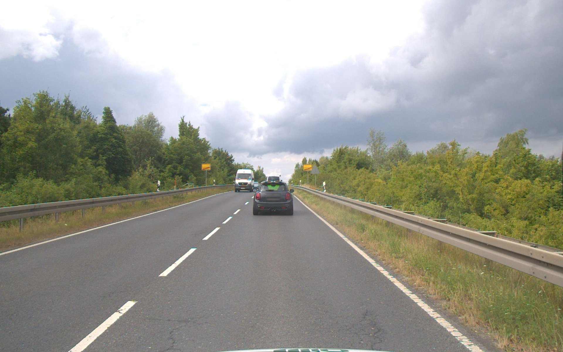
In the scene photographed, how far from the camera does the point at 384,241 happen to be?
10.9 metres

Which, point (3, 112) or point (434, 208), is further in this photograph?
point (3, 112)

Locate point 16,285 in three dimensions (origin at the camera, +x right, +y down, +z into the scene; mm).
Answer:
(-3804, 1510, 6685)

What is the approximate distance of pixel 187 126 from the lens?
205 ft

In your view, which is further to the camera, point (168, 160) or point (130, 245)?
point (168, 160)

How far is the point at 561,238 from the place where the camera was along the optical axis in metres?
8.10

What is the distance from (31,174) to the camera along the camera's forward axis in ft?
63.3

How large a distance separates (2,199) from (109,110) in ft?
51.0

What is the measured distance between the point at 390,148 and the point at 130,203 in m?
35.0

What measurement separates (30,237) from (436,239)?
30.9 ft

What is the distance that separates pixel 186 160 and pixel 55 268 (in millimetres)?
48620

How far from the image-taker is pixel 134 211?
20.0 m

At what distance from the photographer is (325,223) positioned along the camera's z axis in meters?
16.2

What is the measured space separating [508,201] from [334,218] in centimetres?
677

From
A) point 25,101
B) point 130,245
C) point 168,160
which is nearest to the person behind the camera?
point 130,245

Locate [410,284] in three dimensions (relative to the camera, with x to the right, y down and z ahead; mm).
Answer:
(1814, 1554, 6924)

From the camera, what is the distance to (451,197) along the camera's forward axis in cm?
1383

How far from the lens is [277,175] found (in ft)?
194

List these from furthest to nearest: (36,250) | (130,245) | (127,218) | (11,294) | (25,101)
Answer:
(25,101), (127,218), (130,245), (36,250), (11,294)

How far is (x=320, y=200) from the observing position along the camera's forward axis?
93.0 ft

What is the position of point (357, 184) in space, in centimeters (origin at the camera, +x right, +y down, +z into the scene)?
(417, 66, 2785)

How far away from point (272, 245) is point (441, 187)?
270 inches

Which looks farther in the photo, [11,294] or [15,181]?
[15,181]
